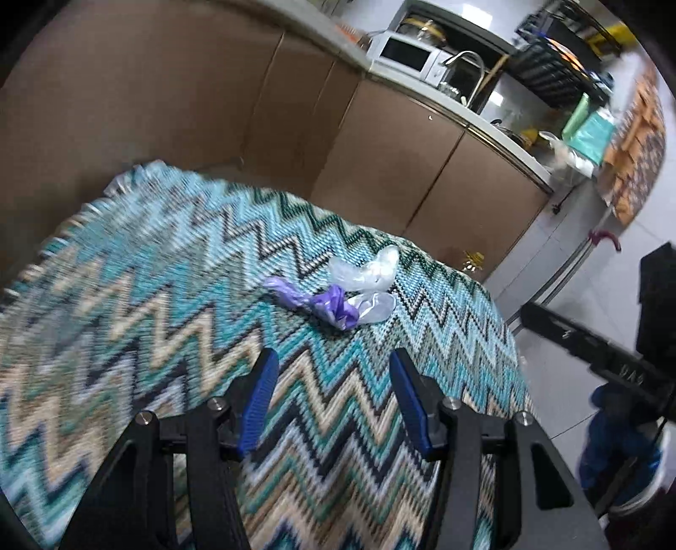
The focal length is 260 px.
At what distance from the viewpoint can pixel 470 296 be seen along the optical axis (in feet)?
1.183

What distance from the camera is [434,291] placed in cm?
33.0

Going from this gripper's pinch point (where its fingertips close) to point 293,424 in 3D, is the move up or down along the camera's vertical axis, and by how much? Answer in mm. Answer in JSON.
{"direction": "down", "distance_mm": 56}

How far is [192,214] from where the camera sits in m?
0.246

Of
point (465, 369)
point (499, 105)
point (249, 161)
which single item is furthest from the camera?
point (499, 105)

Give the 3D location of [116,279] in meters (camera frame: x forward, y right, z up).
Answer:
(0.157, -0.179, 0.005)

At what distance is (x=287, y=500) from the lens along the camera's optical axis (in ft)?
0.367

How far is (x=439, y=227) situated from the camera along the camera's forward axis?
101.8 cm

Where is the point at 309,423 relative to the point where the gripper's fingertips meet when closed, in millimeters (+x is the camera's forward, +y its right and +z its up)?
(25, -17, -57)

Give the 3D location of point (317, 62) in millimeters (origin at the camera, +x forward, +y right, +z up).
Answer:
(478, -45, 565)

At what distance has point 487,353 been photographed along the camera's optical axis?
11.15 inches

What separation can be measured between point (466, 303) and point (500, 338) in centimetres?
7.7

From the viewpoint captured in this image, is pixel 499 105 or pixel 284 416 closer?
pixel 284 416

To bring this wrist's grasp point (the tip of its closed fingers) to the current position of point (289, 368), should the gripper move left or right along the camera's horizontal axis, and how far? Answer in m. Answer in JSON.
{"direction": "left", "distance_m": 0.033}

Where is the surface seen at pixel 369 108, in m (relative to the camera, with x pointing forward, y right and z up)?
(0.842, 0.134, 0.691)

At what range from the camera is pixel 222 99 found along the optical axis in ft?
1.089

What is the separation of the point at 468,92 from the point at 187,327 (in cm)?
155.6

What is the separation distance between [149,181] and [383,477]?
39.5cm

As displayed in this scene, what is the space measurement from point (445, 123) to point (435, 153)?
135 millimetres

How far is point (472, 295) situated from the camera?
1.200 ft

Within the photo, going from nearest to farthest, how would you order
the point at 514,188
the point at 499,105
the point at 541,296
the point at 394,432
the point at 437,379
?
1. the point at 394,432
2. the point at 437,379
3. the point at 541,296
4. the point at 514,188
5. the point at 499,105

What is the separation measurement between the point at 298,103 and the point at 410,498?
77.3 centimetres

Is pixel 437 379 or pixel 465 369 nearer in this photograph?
pixel 437 379

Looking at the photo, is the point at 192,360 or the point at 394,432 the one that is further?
the point at 394,432

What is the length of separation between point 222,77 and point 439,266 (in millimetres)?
470

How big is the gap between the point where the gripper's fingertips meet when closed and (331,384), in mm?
66

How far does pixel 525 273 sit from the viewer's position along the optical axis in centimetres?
80.3
